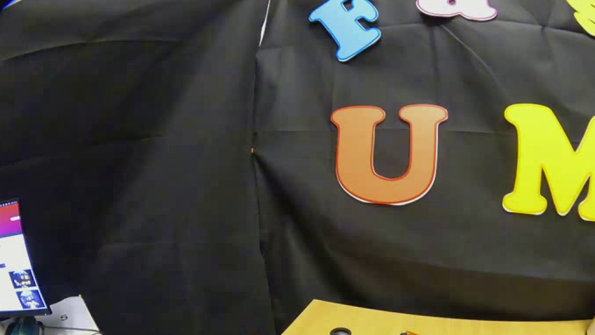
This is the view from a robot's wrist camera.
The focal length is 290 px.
The camera is separated from point (471,207) by fifty-three centimetres.
The distance of point (421,59) from point (155,95) is about seventy-three centimetres.
Point (155,95) has a depth from the camera of seventy-four centimetres.
